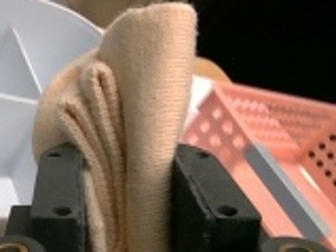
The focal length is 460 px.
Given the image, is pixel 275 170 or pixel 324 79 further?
pixel 324 79

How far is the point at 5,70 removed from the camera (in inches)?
11.79

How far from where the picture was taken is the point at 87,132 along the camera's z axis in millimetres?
101

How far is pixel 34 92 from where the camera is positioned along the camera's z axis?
270 mm

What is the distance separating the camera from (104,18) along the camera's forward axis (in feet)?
7.117

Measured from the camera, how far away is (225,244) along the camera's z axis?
0.076 m

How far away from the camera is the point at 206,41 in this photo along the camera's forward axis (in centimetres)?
168.5

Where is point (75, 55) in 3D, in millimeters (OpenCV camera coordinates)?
(-68, -51, 334)

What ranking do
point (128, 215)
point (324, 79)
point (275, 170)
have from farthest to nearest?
point (324, 79) → point (275, 170) → point (128, 215)

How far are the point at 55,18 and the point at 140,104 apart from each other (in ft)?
0.788

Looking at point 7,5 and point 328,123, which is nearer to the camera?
point 7,5

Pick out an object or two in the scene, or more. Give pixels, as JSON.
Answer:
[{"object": "cloth", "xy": [128, 121]}]

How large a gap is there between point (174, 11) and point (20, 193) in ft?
0.679

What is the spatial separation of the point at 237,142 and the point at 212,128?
0.084 feet

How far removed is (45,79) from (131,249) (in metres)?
0.259

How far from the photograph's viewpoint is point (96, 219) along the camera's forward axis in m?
0.096

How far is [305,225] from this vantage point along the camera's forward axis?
12.72 inches

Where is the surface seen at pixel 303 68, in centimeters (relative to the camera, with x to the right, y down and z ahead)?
(38.2, -16.1, 146.1)
